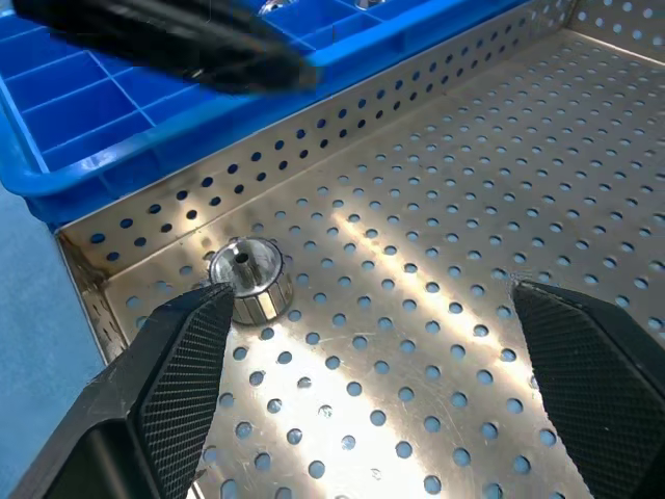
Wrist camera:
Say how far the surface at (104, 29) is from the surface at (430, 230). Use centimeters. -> about 17.8 centimeters
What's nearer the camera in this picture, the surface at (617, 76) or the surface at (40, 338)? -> the surface at (40, 338)
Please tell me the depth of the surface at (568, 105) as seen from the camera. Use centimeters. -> about 29.9 centimeters
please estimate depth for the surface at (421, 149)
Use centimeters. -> about 27.9 centimeters
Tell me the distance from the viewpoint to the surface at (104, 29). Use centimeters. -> about 12.0 centimeters
